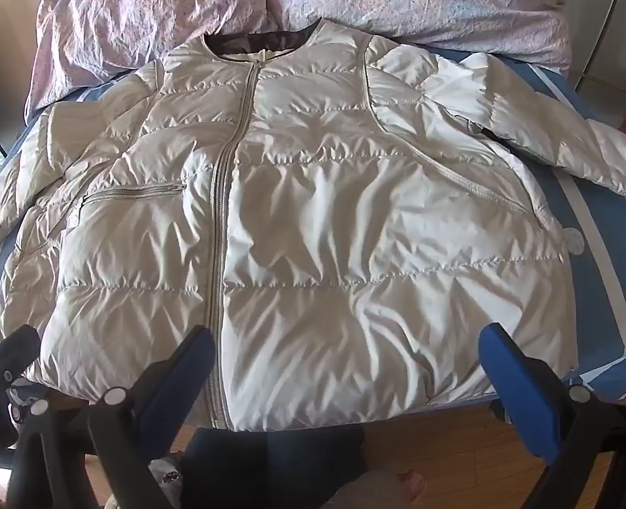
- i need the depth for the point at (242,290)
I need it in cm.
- 21.0 cm
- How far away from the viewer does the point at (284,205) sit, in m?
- 0.231 m
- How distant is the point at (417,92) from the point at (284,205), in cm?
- 21.2 cm
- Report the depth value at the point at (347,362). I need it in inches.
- 7.0 in
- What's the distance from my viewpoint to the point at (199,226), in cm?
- 22.9 cm
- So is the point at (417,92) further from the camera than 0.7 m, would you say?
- no
